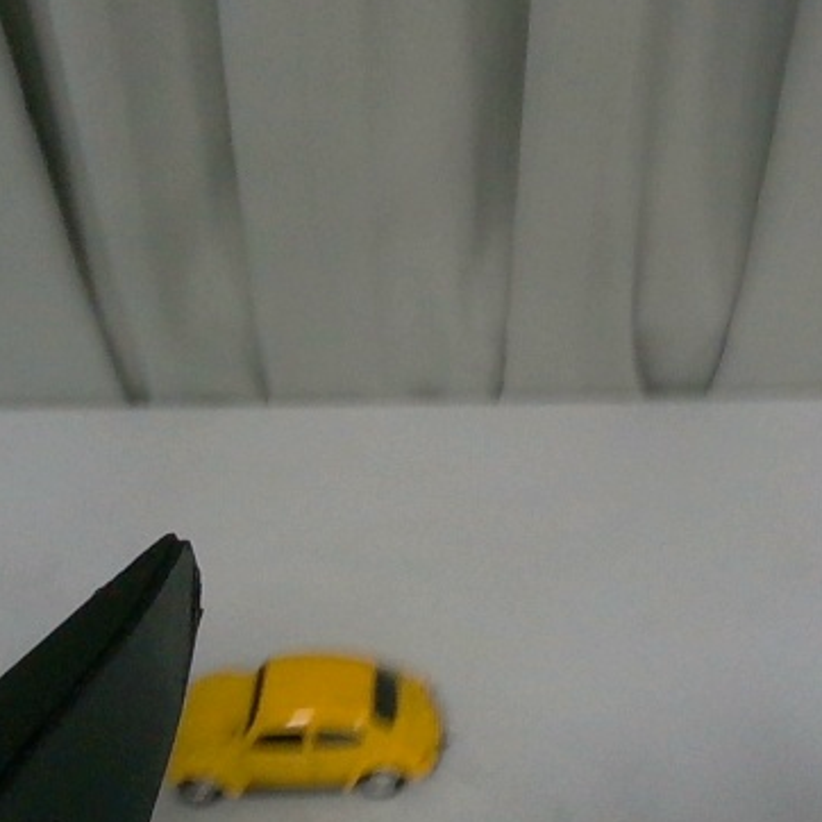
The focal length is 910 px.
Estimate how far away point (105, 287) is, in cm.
53.5
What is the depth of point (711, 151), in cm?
45.7
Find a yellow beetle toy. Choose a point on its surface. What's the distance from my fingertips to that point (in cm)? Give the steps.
Where the fingertips would meet: pixel (521, 541), depth ≈ 10.0 cm
Yellow beetle toy: pixel (309, 730), depth ≈ 33.5 cm
Forward = object depth - fingertip depth = 33.5 - 10.0 = 23.5 cm
Right of the fingertips ≈ -6.0 cm
Down from the fingertips ≈ 12.3 cm
Straight-line distance = √(forward² + right² + down²) = √(23.5² + (-6.0)² + 12.3²) = 27.2 cm
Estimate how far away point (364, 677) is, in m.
0.350
